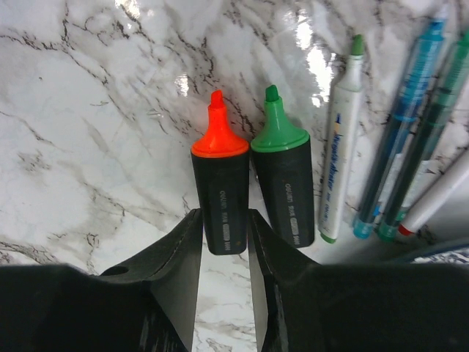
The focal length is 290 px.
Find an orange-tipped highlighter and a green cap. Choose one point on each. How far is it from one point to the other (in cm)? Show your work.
Orange-tipped highlighter: at (220, 153), depth ~ 12.9 cm
Green cap: at (357, 47), depth ~ 11.2 cm
Difference in the image plane ~ 6.8 cm
Depth difference = 12.9 - 11.2 = 1.7 cm
Distance = sqrt(difference in the image plane**2 + depth difference**2) = sqrt(6.8**2 + 1.7**2) = 7.0 cm
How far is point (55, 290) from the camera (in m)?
0.04
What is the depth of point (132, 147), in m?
0.15
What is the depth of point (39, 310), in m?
0.03
